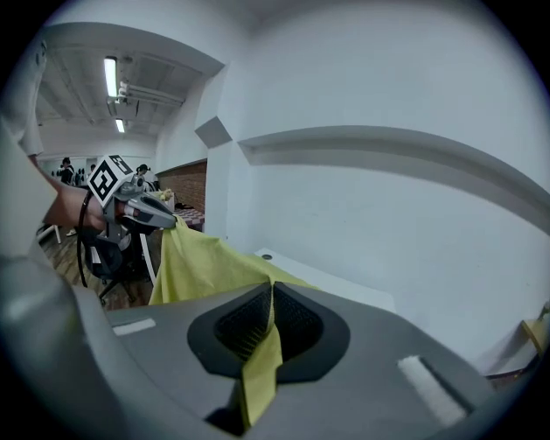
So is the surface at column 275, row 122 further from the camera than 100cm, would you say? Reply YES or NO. NO
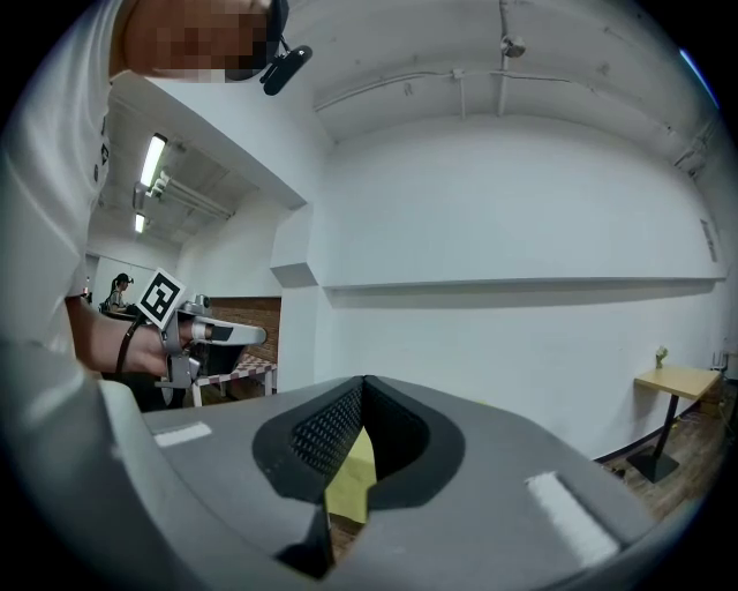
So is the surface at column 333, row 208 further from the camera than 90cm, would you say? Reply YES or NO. YES
